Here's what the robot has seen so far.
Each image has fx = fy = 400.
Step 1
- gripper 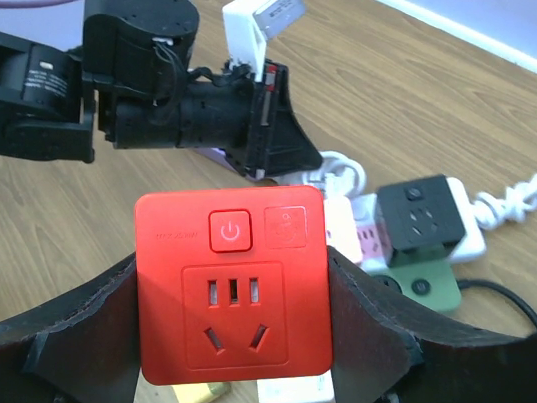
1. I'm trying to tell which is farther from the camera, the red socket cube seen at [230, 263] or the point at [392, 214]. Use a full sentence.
Seen from the camera, of the red socket cube seen at [230, 263] and the point at [392, 214] the further one is the point at [392, 214].
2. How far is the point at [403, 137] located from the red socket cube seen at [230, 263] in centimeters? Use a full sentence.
The segment joining the point at [403, 137] and the red socket cube seen at [230, 263] has a length of 40.6 cm.
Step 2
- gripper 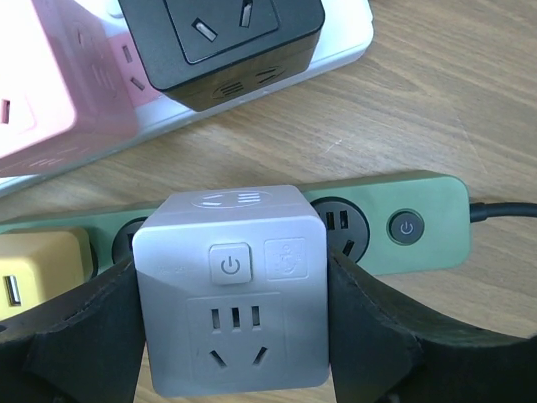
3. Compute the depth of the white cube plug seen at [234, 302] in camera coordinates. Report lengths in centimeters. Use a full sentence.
The camera is separated from the white cube plug seen at [234, 302] by 11.8 cm.
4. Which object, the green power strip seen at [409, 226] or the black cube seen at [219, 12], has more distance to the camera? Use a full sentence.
Looking at the green power strip seen at [409, 226] and the black cube seen at [219, 12], the one further back is the green power strip.
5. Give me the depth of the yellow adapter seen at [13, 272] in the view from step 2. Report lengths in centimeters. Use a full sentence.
Measured from the camera, the yellow adapter seen at [13, 272] in the view from step 2 is 14.0 cm away.
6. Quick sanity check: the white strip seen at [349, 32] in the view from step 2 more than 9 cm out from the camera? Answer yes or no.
Yes
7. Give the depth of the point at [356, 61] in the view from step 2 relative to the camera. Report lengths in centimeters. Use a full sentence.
The depth of the point at [356, 61] in the view from step 2 is 20.8 cm.
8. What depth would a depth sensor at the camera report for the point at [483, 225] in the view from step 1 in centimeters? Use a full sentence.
Along the camera's viewing axis, the point at [483, 225] in the view from step 1 is 38.8 cm out.
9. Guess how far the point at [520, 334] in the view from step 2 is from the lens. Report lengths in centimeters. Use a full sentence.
The camera sees the point at [520, 334] in the view from step 2 at a depth of 22.8 cm.
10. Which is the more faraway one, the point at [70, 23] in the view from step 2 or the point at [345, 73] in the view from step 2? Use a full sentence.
Between the point at [70, 23] in the view from step 2 and the point at [345, 73] in the view from step 2, the more distant from the lens is the point at [345, 73] in the view from step 2.
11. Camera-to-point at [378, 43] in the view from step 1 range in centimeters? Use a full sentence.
The distance from the camera to the point at [378, 43] in the view from step 1 is 55.9 cm.
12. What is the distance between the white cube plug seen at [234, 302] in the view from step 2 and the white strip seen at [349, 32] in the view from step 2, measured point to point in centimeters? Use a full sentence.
The direct distance between the white cube plug seen at [234, 302] in the view from step 2 and the white strip seen at [349, 32] in the view from step 2 works out to 13.1 cm.
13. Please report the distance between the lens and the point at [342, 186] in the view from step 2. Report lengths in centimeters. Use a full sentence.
Relative to the camera, the point at [342, 186] in the view from step 2 sits at a depth of 19.3 cm.
